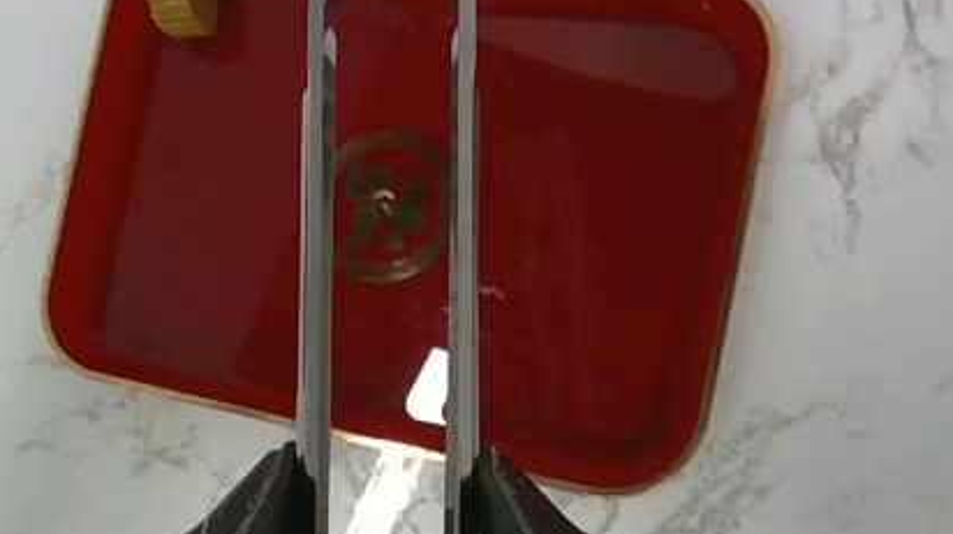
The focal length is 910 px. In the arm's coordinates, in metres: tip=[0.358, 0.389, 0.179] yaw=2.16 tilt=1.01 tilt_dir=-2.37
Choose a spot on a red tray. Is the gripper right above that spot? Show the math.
Red tray: pixel (621, 70)
Spot straight below the gripper: (523, 468)
Error right in the image: about 0.036 m
Error up in the image: about 0.132 m
Image right, in the arm's axes = (cos(yaw), sin(yaw)) = (cos(2.16), sin(2.16)) = (-0.556, 0.831)
Image up, in the arm's axes = (-sin(yaw), cos(yaw)) = (-0.831, -0.556)
Move = error right * image right + error up * image up = 0.036 * (-0.556, 0.831) + 0.132 * (-0.831, -0.556) = (-0.130, -0.043) m
Target = tip + move = (0.358, 0.389) + (-0.130, -0.043) = (0.228, 0.346) m
Length of the move = sqrt((-0.130)^2 + (-0.043)^2) = 0.137 m
Lined up (within 0.02 m)? 0.137 >= 0.02, so no
